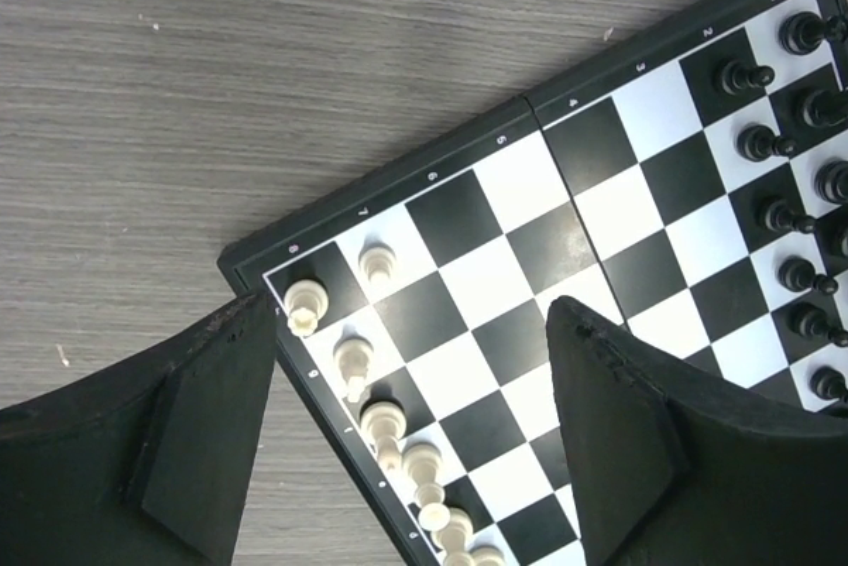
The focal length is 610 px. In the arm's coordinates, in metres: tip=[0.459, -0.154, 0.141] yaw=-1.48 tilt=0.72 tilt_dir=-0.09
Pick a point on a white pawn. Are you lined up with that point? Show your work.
White pawn: pixel (305, 298)
Spot straight below the gripper: (373, 232)
Gap right in the image ≈ -0.028 m
Gap up in the image ≈ -0.025 m
Image right, in the arm's axes = (cos(yaw), sin(yaw)) = (cos(-1.48), sin(-1.48)) = (0.091, -0.996)
Image up, in the arm's axes = (-sin(yaw), cos(yaw)) = (0.996, 0.091)
Move = gap right * image right + gap up * image up = -0.028 * (0.091, -0.996) + (-0.025) * (0.996, 0.091) = (-0.027, 0.026) m
Target = tip + move = (0.459, -0.154) + (-0.027, 0.026) = (0.432, -0.128) m
Distance to move = sqrt((-0.027)^2 + 0.026^2) = 0.037 m
Lined up (within 0.02 m)? 0.037 >= 0.02, so no
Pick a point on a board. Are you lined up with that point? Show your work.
Board: pixel (587, 195)
Spot straight below the gripper: (373, 232)
Gap right in the image ≈ 0.091 m
Gap up in the image ≈ 0.014 m
Image right, in the arm's axes = (cos(yaw), sin(yaw)) = (cos(-1.48), sin(-1.48)) = (0.091, -0.996)
Image up, in the arm's axes = (-sin(yaw), cos(yaw)) = (0.996, 0.091)
Move = gap right * image right + gap up * image up = 0.091 * (0.091, -0.996) + 0.014 * (0.996, 0.091) = (0.022, -0.089) m
Target = tip + move = (0.459, -0.154) + (0.022, -0.089) = (0.481, -0.243) m
Distance to move = sqrt(0.022^2 + (-0.089)^2) = 0.092 m
Lined up (within 0.02 m)? 0.092 >= 0.02, so no
